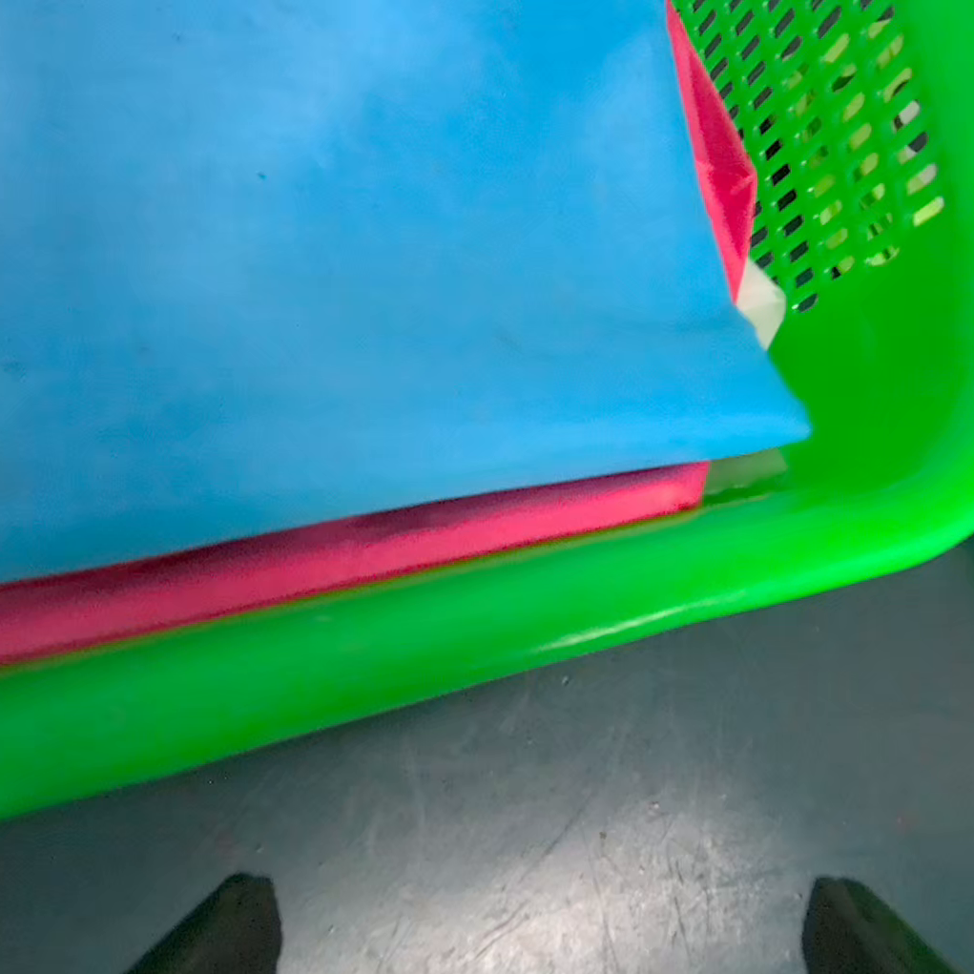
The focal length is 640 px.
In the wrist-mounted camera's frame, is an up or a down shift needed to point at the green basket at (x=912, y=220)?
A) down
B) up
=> B) up
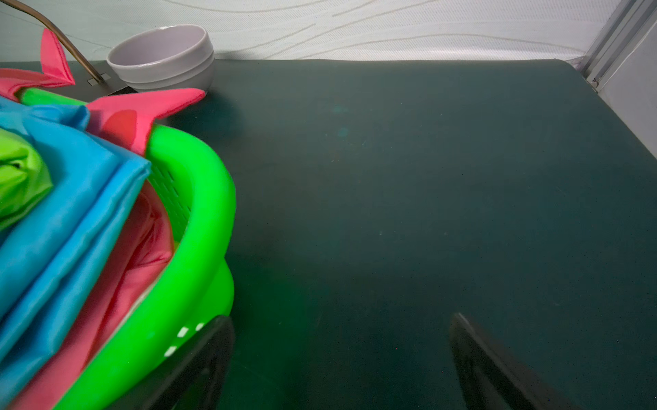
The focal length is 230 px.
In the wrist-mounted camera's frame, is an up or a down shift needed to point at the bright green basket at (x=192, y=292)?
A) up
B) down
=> A) up
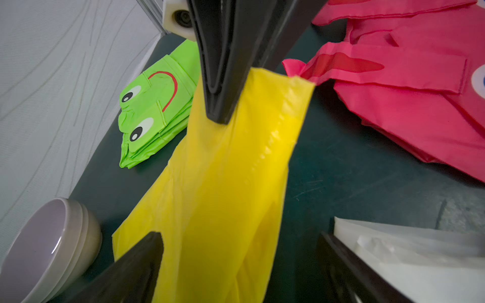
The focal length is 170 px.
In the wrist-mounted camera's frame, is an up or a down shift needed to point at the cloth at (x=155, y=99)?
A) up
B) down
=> A) up
